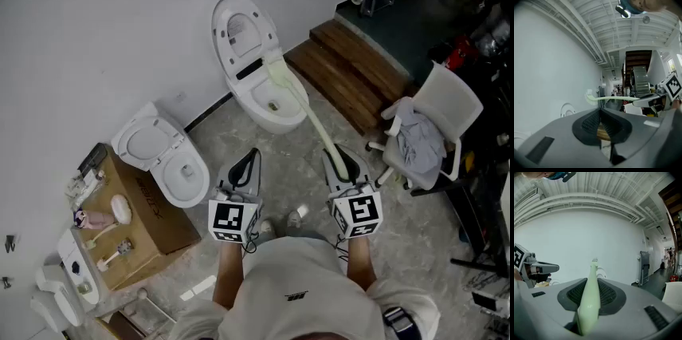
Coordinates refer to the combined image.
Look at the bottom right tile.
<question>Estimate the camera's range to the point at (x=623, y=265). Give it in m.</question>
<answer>1.318 m</answer>
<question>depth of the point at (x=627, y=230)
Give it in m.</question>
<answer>1.439 m</answer>
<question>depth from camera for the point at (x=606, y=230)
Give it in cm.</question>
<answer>122.4 cm</answer>
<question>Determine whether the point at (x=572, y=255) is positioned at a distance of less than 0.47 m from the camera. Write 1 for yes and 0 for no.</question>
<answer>0</answer>
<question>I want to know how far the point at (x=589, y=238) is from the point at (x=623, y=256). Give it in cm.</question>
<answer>102.3 cm</answer>
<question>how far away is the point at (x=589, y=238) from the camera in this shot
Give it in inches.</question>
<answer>43.4 in</answer>
